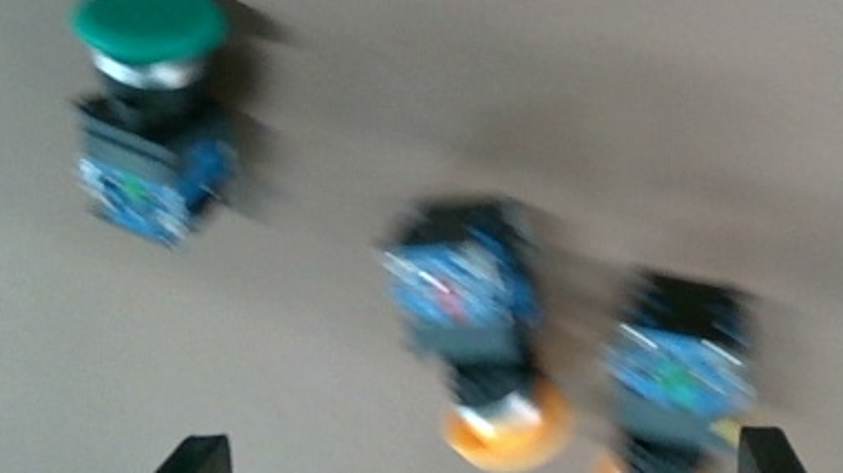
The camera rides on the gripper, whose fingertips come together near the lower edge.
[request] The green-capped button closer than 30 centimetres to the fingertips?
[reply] Yep.
